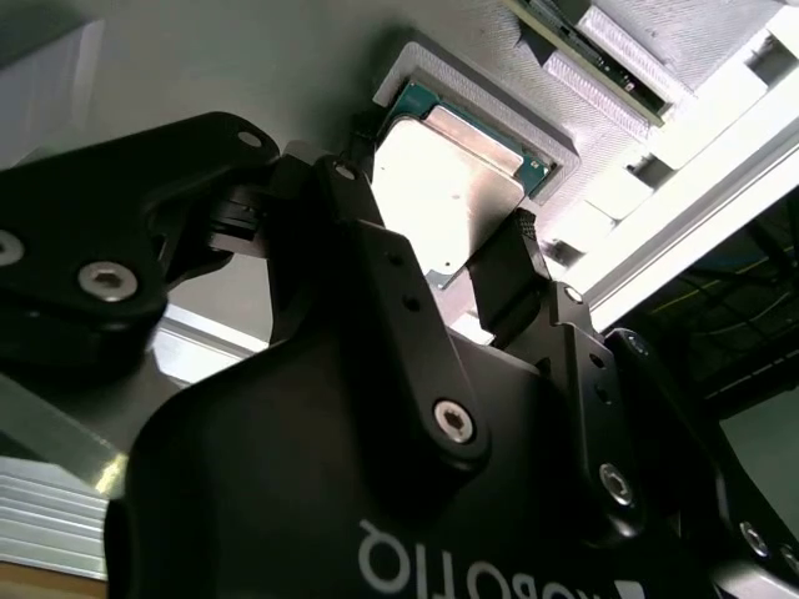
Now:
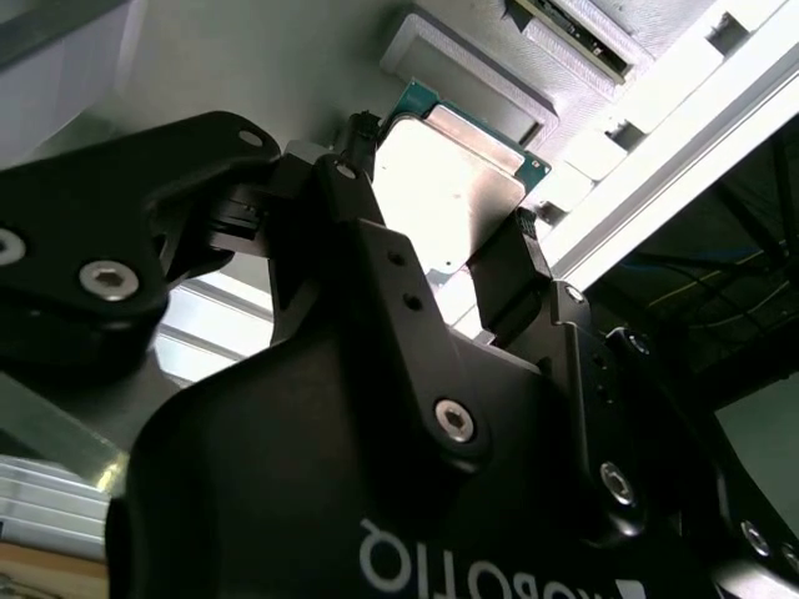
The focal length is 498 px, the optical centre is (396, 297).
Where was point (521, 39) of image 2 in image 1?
[538, 69]
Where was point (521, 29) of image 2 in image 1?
[541, 61]
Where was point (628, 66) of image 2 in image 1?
[666, 105]
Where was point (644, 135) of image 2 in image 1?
[673, 171]
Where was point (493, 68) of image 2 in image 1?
[506, 101]
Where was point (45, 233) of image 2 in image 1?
on the gripper
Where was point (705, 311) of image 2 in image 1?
[708, 318]
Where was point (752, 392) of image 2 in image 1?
[756, 402]
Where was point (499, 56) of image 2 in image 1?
[512, 87]
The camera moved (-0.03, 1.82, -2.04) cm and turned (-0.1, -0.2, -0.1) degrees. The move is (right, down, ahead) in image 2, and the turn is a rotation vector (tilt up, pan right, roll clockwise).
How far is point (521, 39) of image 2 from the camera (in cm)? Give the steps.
In image 1: (538, 69)
Lens distortion: small
With the camera's turn undone = (538, 69) rotated by (0.1, 0.2, 0.1) degrees = (540, 68)
Parallax in y = 68 - 39 = 29 px
Pixels from centre = 68 - 297 = -229 px
Depth = (focal length * move down - pixels from centre * move ahead) / parallax = (498 * 1.82 - (-229) * (-2.04)) / 29 = (906.36 - 467.16) / 29 = 439.2 / 29 = 15.1 cm
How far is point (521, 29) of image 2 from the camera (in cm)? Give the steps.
In image 1: (541, 61)
Lens distortion: small
With the camera's turn undone = (541, 61) rotated by (0.1, 0.2, 0.1) degrees = (543, 60)
Parallax in y = 60 - 29 = 31 px
Pixels from centre = 60 - 297 = -237 px
Depth = (focal length * move down - pixels from centre * move ahead) / parallax = (498 * 1.82 - (-237) * (-2.04)) / 31 = (906.36 - 483.48) / 31 = 422.88 / 31 = 13.6 cm
